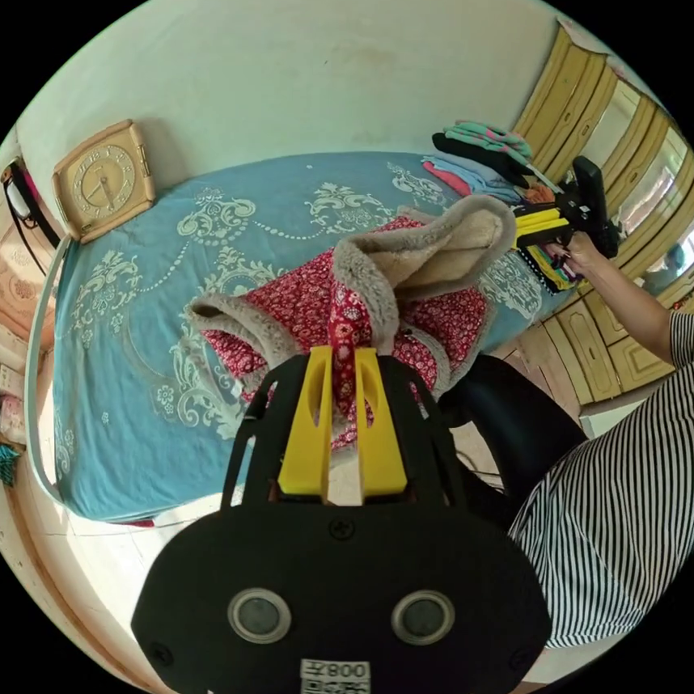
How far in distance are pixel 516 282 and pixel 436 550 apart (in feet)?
3.04

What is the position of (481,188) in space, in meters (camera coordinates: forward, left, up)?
(0.754, -0.586, 0.693)

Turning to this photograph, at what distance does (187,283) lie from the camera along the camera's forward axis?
493 mm

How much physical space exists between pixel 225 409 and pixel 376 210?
0.75m

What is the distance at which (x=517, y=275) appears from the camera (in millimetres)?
708

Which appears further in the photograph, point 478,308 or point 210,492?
point 478,308

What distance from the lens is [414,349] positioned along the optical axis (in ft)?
1.45

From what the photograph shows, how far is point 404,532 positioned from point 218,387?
46.1cm

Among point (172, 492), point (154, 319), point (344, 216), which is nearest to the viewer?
point (172, 492)

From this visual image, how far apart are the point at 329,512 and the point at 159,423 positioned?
1.665 feet

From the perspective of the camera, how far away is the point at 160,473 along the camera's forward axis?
1.054 feet

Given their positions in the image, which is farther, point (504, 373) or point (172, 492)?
point (504, 373)

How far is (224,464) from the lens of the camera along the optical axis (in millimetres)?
359

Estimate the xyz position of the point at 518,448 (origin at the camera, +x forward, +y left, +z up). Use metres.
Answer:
(0.367, -0.362, -0.206)

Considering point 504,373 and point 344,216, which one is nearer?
point 504,373

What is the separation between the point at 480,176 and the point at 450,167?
16.2 cm

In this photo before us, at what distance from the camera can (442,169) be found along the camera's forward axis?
0.87m

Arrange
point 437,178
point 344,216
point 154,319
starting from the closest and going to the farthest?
point 154,319
point 344,216
point 437,178

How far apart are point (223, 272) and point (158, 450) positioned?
0.45m

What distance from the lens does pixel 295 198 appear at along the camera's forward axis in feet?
2.20

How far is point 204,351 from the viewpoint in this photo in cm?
43.8

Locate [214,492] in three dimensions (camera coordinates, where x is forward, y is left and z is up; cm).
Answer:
(34.9, 26.4, -28.8)

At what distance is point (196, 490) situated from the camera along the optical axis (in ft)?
1.10
